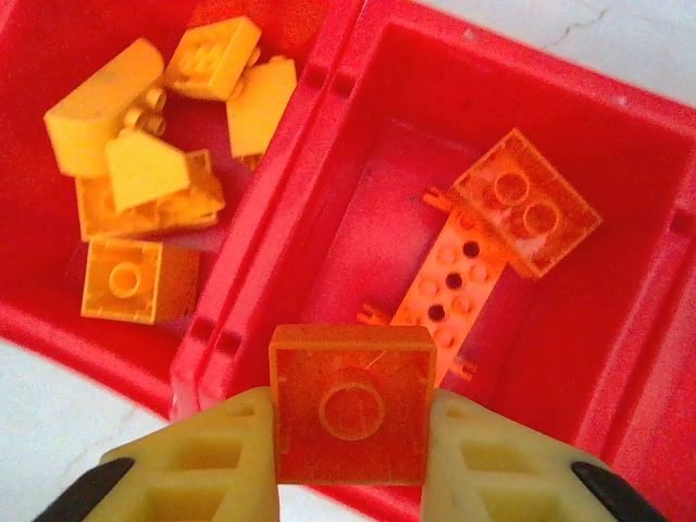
[INFO] the studded plate at (451, 288) behind the square red-orange brick at (352, 404) (depth): 0.11 m
[INFO] less depth (the spot at pixel (59, 328) vs the spot at pixel (619, 215)): The spot at pixel (619, 215)
[INFO] the spot at pixel (337, 346) depth from viewpoint: 0.08 m
[INFO] straight-line distance the studded plate at (451, 288) to the square red-orange brick at (352, 404): 0.12 m
[INFO] camera-to-spot at pixel (529, 470) distance: 0.07 m
[INFO] the spot at pixel (171, 303) z-depth: 0.18 m
[INFO] 3D distance between the spot at pixel (544, 148) and the spot at pixel (529, 470): 0.14 m
